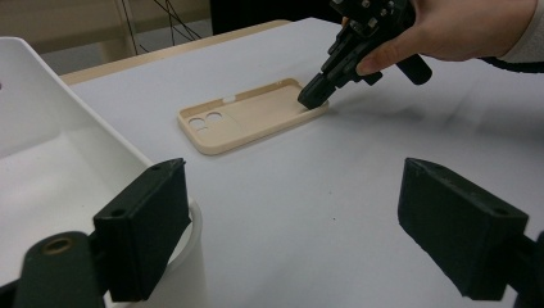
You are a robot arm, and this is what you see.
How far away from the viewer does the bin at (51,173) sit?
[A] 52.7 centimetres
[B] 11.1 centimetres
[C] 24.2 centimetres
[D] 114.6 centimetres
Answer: C
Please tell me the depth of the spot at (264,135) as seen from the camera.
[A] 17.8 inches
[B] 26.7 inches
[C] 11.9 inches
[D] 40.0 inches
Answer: C
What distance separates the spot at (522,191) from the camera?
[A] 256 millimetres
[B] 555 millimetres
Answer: A
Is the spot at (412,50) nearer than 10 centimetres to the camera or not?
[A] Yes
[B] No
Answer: B
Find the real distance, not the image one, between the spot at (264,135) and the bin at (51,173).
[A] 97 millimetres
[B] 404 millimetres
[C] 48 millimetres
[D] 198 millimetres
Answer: D
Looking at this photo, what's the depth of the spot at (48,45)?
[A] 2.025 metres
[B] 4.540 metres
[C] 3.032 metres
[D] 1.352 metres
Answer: D
